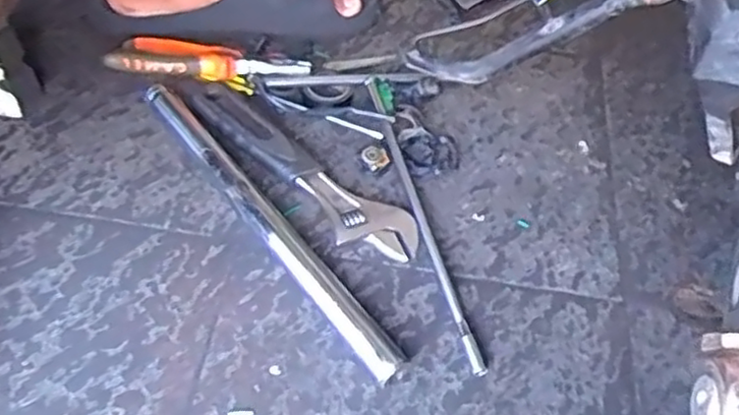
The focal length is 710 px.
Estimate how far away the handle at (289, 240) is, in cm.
55.9
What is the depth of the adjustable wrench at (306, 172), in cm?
59.6
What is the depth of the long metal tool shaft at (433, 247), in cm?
57.9
